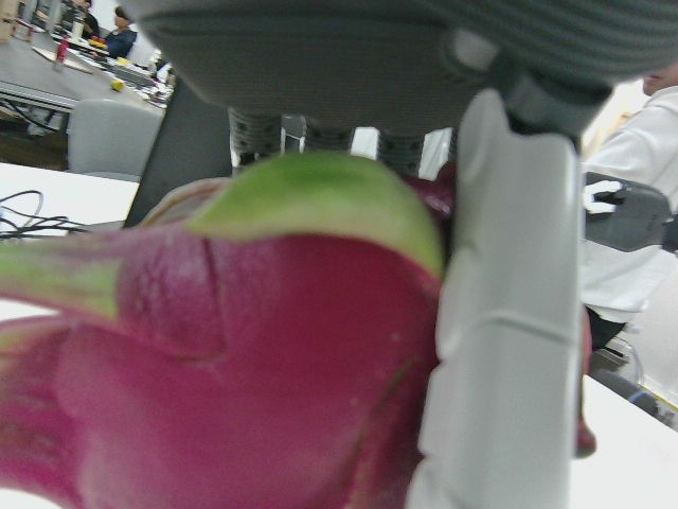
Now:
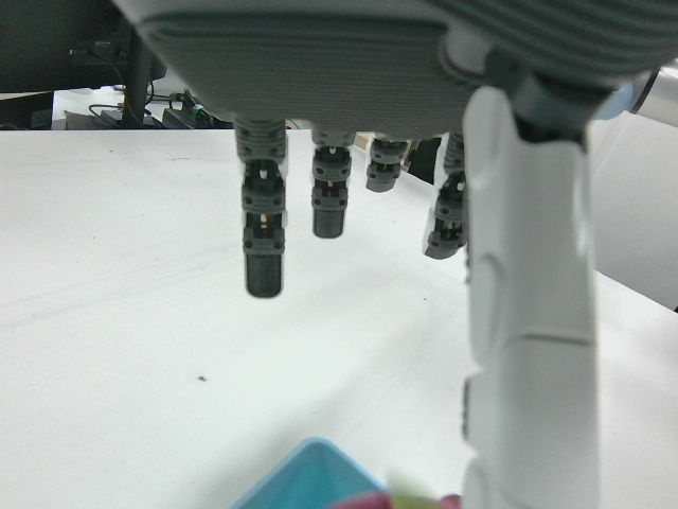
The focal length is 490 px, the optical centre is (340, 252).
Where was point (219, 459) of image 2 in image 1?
out of view
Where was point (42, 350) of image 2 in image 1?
out of view
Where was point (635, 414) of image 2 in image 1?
out of view
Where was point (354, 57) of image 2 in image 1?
moved
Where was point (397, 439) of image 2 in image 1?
out of view
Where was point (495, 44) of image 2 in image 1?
on the gripper
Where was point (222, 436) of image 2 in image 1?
out of view
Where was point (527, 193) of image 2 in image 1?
moved
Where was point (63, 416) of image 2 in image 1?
out of view
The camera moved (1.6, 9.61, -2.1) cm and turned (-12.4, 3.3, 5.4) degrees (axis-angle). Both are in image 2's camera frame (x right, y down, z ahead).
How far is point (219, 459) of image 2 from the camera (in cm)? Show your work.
Same point in image 1: out of view, so can't triangulate
Estimated depth ~ 35.2 cm
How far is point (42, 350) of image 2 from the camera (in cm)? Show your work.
Same point in image 1: out of view, so can't triangulate
Estimated depth ~ 38.1 cm
